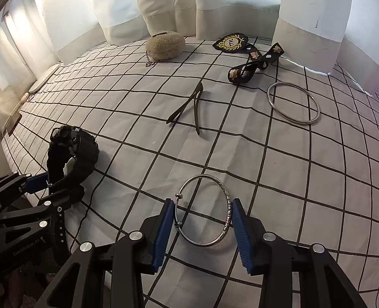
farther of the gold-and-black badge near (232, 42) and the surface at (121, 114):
the gold-and-black badge near (232, 42)
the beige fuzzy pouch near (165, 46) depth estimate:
226 mm
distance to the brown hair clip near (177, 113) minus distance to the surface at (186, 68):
-53 mm
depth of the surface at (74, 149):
130 mm
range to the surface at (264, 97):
178 mm
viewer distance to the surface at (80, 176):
134 mm
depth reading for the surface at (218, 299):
87 mm
